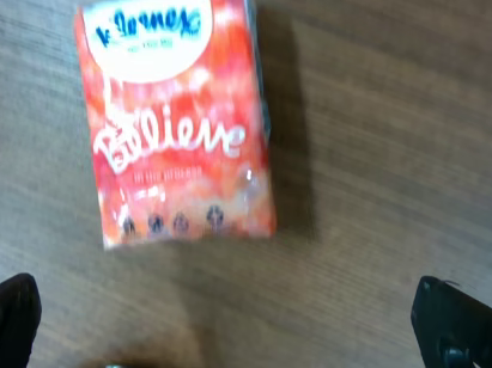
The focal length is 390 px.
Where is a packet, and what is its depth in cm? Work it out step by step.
Position in the image: (166, 38)
Edges: (89, 126), (265, 104)
Size in pixels = √((265 - 89)² + (126 - 104)²) = 177 px
True size ≈ 5.1 cm
Depth = focal length × true size / size in pixels = 390 × 5.1 / 177 = 11.2 cm
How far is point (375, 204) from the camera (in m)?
0.131
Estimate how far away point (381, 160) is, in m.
0.130
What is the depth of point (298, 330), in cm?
13.6
